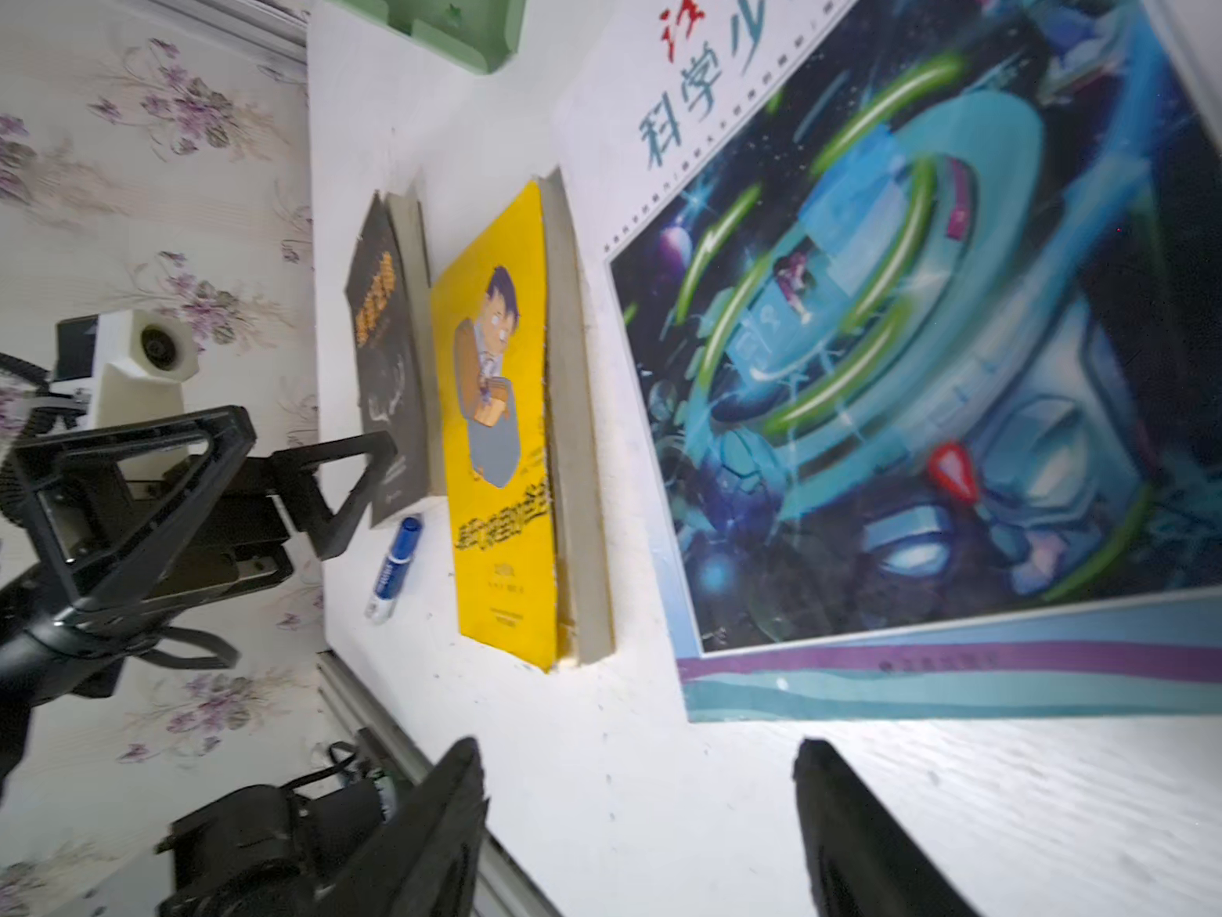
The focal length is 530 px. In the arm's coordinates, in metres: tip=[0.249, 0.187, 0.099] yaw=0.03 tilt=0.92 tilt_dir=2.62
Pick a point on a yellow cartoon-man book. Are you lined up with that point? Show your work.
Yellow cartoon-man book: pixel (503, 424)
Where the gripper would land if lowered vertically: (849, 644)
Offset right in the image ~ -0.181 m
Offset up in the image ~ 0.063 m
Image right, in the arm's axes = (cos(yaw), sin(yaw)) = (cos(0.03), sin(0.03)) = (1.000, 0.030)
Image up, in the arm's axes = (-sin(yaw), cos(yaw)) = (-0.030, 1.000)
Move = offset right * image right + offset up * image up = -0.181 * (1.000, 0.030) + 0.063 * (-0.030, 1.000) = (-0.183, 0.058) m
Goal = tip + move = (0.249, 0.187) + (-0.183, 0.058) = (0.066, 0.245) m
Length of the move = sqrt((-0.183)**2 + 0.058**2) = 0.192 m
Lined up (within 0.02 m)? 0.192 >= 0.02, so no
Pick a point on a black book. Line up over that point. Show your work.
Black book: pixel (387, 359)
Where the gripper would land if lowered vertically: (849, 644)
Offset right in the image ~ -0.370 m
Offset up in the image ~ 0.117 m
Image right, in the arm's axes = (cos(yaw), sin(yaw)) = (cos(0.03), sin(0.03)) = (1.000, 0.030)
Image up, in the arm's axes = (-sin(yaw), cos(yaw)) = (-0.030, 1.000)
Move = offset right * image right + offset up * image up = -0.370 * (1.000, 0.030) + 0.117 * (-0.030, 1.000) = (-0.374, 0.106) m
Goal = tip + move = (0.249, 0.187) + (-0.374, 0.106) = (-0.125, 0.293) m
Length of the move = sqrt((-0.374)**2 + 0.106**2) = 0.389 m
Already lined up (within 0.02 m)? 0.389 >= 0.02, so no
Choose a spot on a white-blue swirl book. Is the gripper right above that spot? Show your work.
White-blue swirl book: pixel (969, 351)
Where the gripper would land if lowered vertically: (849, 644)
Offset right in the image ~ 0.029 m
Offset up in the image ~ 0.075 m
Image right, in the arm's axes = (cos(yaw), sin(yaw)) = (cos(0.03), sin(0.03)) = (1.000, 0.030)
Image up, in the arm's axes = (-sin(yaw), cos(yaw)) = (-0.030, 1.000)
Move = offset right * image right + offset up * image up = 0.029 * (1.000, 0.030) + 0.075 * (-0.030, 1.000) = (0.027, 0.076) m
Goal = tip + move = (0.249, 0.187) + (0.027, 0.076) = (0.276, 0.263) m
Length of the move = sqrt(0.027**2 + 0.076**2) = 0.081 m
Lined up (within 0.02 m)? 0.081 >= 0.02, so no
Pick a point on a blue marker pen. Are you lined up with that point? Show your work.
Blue marker pen: pixel (398, 561)
Where the gripper would land if lowered vertically: (849, 644)
Offset right in the image ~ -0.364 m
Offset up in the image ~ -0.033 m (measured in the arm's xy plane; from this camera angle, the point appears above the landing spot)
Image right, in the arm's axes = (cos(yaw), sin(yaw)) = (cos(0.03), sin(0.03)) = (1.000, 0.030)
Image up, in the arm's axes = (-sin(yaw), cos(yaw)) = (-0.030, 1.000)
Move = offset right * image right + offset up * image up = -0.364 * (1.000, 0.030) + (-0.033) * (-0.030, 1.000) = (-0.363, -0.044) m
Goal = tip + move = (0.249, 0.187) + (-0.363, -0.044) = (-0.114, 0.143) m
Length of the move = sqrt((-0.363)**2 + (-0.044)**2) = 0.366 m
Lined up (within 0.02 m)? 0.366 >= 0.02, so no
